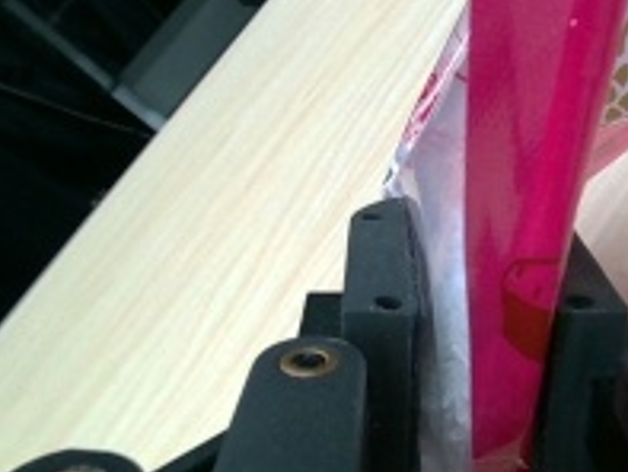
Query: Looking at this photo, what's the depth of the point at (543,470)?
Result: About 0.083 m.
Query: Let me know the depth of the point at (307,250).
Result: About 0.325 m.
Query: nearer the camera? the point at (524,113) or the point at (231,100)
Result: The point at (524,113).
